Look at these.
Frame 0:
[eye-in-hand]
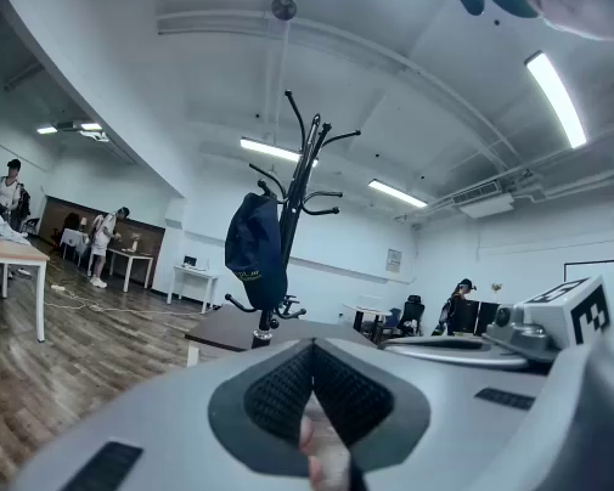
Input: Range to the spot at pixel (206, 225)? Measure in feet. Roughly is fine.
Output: 12 ft.
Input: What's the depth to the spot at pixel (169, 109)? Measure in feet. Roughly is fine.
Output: 7 ft.
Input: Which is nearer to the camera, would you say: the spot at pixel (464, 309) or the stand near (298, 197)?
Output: The stand near (298, 197).
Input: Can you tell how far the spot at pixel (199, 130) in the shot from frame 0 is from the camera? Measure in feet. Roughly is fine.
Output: 9 ft.
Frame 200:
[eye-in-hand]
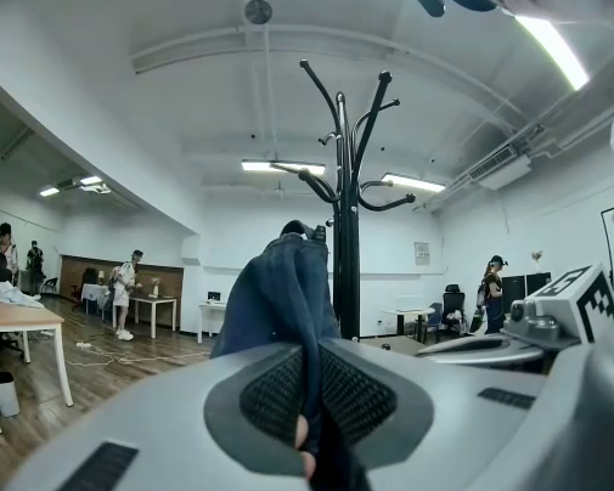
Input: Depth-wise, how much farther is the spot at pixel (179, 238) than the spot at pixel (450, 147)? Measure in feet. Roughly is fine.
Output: 4 ft.
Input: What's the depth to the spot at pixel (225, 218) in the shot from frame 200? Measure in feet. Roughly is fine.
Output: 12 ft.
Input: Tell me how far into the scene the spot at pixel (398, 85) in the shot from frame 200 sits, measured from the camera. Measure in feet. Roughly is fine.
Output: 5 ft.
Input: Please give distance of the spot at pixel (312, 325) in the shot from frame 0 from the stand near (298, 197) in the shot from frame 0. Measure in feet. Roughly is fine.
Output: 4 ft.
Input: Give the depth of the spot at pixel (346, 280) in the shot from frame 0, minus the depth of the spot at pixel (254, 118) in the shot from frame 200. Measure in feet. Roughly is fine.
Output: 6 ft.
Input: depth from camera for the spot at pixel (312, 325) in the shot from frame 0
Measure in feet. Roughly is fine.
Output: 5 ft.
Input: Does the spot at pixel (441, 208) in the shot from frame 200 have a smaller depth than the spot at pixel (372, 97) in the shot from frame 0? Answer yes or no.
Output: No.
